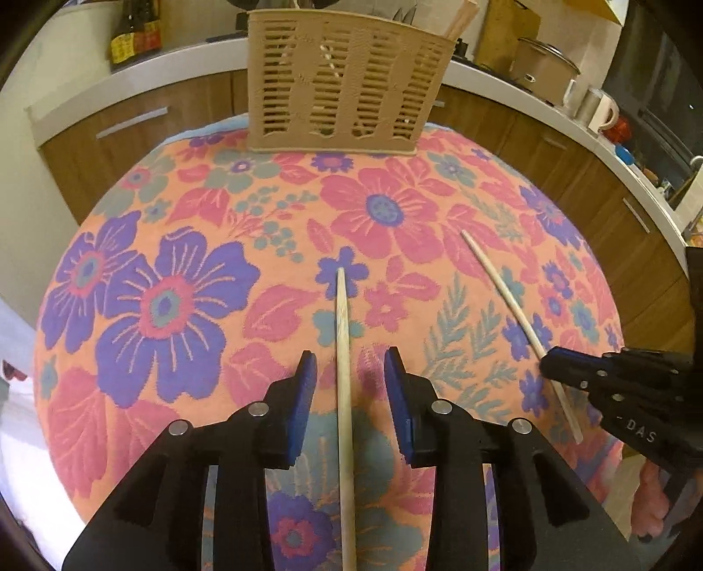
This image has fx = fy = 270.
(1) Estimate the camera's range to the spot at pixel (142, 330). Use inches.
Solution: 4.9 in
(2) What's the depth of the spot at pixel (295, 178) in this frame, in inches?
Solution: 8.4 in
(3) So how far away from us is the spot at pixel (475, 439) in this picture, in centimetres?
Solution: 6.4 cm
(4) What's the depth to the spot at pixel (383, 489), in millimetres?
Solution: 107 mm
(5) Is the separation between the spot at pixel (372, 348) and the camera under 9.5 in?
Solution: yes
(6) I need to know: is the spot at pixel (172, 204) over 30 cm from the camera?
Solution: no
